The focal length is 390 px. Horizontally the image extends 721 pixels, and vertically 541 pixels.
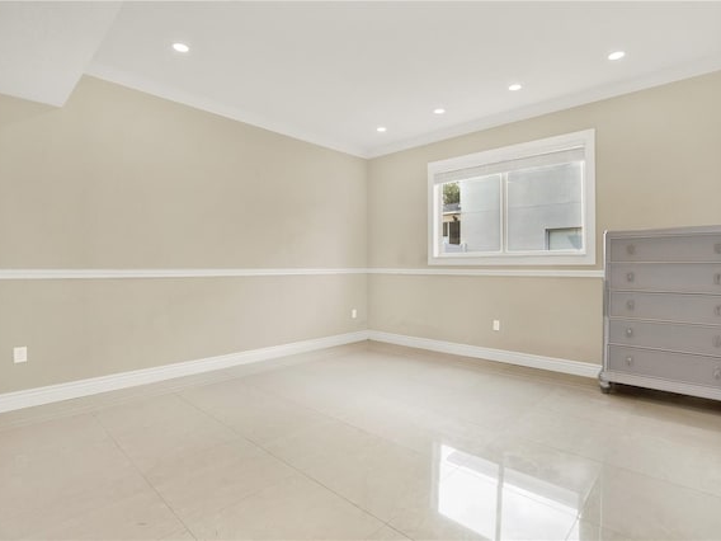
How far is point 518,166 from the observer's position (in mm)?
4220

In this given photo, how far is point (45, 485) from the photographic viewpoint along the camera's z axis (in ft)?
6.39

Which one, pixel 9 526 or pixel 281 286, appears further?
pixel 281 286

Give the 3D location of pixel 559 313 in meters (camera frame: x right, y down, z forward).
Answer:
(2.00, 0.43, 3.90)

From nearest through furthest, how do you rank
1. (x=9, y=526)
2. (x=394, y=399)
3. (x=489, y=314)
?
(x=9, y=526) → (x=394, y=399) → (x=489, y=314)

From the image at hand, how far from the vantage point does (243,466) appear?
2.12m

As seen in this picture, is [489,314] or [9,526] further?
[489,314]

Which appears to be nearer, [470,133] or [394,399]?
[394,399]

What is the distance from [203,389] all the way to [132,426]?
797 millimetres

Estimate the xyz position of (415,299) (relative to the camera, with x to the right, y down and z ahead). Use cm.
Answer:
(74, 38, 516)

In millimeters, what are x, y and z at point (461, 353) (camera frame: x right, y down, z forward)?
(1212, 993, 4660)

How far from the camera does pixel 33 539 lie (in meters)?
1.58

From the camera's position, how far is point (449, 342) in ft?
15.7

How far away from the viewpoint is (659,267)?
10.1 ft

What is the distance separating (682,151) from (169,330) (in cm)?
477

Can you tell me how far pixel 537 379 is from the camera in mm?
3694

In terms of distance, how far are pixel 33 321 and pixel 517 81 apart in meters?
4.41

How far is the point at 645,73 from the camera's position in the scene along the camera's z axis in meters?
3.31

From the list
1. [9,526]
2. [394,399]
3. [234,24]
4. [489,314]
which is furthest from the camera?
[489,314]

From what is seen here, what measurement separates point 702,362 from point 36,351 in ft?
16.3

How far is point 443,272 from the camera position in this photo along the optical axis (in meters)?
4.87

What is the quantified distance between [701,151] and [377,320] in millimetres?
3936

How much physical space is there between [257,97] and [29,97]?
5.74 ft
